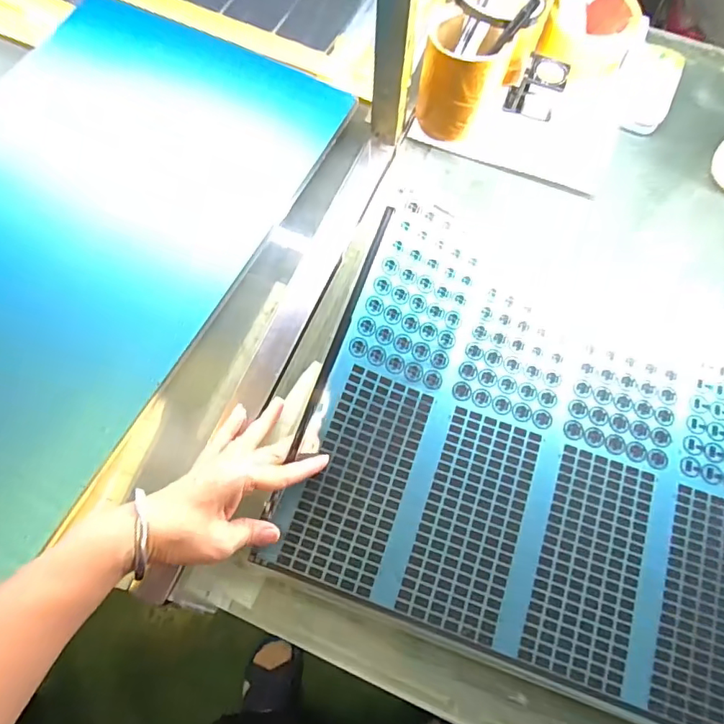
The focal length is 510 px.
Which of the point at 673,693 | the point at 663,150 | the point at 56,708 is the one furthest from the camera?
the point at 56,708

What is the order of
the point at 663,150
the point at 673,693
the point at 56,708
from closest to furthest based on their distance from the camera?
the point at 673,693
the point at 663,150
the point at 56,708

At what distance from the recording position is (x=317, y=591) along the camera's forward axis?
40.4 cm

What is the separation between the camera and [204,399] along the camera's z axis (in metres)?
0.450

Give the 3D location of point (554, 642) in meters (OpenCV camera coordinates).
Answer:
(0.147, 0.215, 0.392)

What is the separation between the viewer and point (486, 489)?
0.429 metres

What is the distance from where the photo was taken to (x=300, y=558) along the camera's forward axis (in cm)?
40.7

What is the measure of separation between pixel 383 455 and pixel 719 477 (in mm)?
290

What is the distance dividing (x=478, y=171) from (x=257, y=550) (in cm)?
43.9

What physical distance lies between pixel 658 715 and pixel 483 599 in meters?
0.146

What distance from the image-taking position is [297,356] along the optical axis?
1.536 feet

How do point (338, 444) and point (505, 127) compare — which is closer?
point (338, 444)

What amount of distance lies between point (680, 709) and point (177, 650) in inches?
39.95

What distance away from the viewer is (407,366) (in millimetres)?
455

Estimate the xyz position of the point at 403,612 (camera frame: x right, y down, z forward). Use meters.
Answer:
(0.032, 0.193, 0.395)

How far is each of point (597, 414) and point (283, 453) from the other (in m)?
0.278

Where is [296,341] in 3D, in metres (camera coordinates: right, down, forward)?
(-0.060, -0.019, 0.470)

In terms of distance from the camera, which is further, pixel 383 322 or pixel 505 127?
pixel 505 127

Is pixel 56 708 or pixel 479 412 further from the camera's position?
pixel 56 708

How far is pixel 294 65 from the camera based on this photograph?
575 millimetres

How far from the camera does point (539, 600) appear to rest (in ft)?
1.317

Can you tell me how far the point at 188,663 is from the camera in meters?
1.088

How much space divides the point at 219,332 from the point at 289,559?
0.210m
